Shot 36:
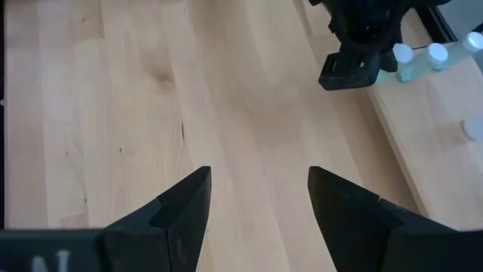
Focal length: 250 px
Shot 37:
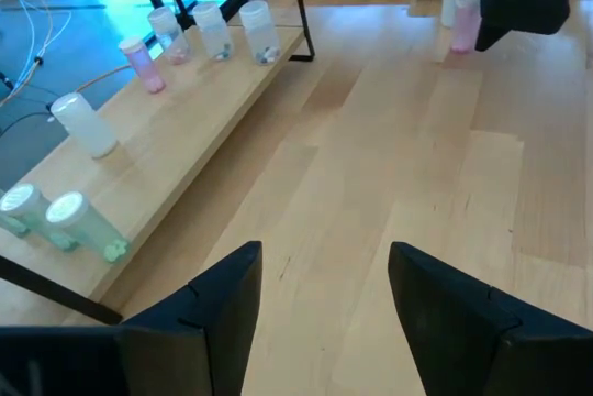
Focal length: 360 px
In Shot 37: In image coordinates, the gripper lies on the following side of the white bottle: right.
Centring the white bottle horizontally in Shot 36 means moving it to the left.
